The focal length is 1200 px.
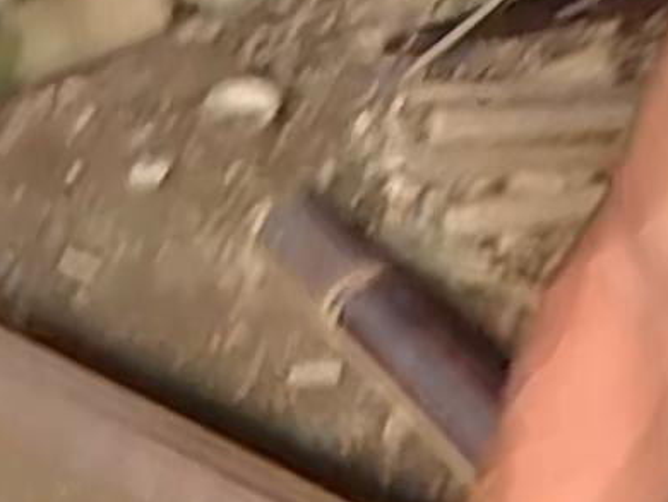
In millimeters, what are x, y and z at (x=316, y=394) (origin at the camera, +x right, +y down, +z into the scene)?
(-11, 89, 746)

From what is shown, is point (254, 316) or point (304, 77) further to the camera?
point (304, 77)

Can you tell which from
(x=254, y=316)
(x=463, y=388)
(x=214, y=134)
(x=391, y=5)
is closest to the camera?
(x=463, y=388)

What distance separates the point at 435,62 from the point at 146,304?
298 mm

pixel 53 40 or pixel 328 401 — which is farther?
pixel 53 40

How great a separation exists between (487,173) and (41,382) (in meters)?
0.339

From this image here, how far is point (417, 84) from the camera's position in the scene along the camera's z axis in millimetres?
927

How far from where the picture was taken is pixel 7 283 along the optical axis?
82.1 centimetres

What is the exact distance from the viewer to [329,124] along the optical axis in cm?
92.0

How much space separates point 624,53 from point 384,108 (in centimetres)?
19.2

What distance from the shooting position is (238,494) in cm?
63.8

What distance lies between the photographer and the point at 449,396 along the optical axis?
693 mm

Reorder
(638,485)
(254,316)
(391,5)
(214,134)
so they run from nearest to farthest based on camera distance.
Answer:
(638,485) → (254,316) → (214,134) → (391,5)

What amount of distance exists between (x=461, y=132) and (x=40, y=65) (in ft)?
1.097

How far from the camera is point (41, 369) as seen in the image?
0.717m

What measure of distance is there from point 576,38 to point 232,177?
0.954 ft

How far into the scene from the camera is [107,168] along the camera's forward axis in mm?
902

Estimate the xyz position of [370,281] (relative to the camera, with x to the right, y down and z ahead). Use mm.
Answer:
(23, 19, 736)

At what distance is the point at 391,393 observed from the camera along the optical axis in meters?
0.744

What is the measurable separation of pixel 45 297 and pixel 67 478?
0.156m

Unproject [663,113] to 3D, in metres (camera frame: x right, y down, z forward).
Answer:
(0.106, -0.044, 0.379)

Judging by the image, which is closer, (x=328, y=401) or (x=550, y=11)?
(x=328, y=401)

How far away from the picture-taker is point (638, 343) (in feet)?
1.397
